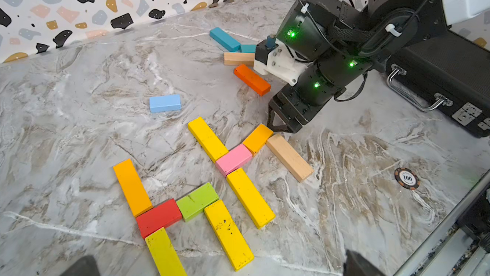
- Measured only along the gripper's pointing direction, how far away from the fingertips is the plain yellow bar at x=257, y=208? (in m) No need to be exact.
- Something like 0.22 m.
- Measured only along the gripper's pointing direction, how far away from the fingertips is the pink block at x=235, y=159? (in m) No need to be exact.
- Something like 0.29 m.
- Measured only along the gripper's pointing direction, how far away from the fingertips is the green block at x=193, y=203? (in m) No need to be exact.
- Something like 0.22 m.
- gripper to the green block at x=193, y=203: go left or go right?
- Going by the photo, left.
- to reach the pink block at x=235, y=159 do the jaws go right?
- yep
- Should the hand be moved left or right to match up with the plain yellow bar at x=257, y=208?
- Right for the plain yellow bar at x=257, y=208.
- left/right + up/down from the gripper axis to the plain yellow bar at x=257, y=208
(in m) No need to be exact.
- Move the gripper 0.06 m to the right and 0.18 m down.
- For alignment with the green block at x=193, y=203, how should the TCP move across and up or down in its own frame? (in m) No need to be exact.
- The alignment correction needed for the green block at x=193, y=203 in the gripper frame is 0.04 m to the left and 0.18 m down.
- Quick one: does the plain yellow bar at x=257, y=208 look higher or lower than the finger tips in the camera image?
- The plain yellow bar at x=257, y=208 is higher in the camera image.
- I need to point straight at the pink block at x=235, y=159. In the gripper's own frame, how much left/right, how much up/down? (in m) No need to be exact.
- To center the pink block at x=235, y=159 on the tool axis, the gripper moves 0.03 m to the right and 0.15 m down.
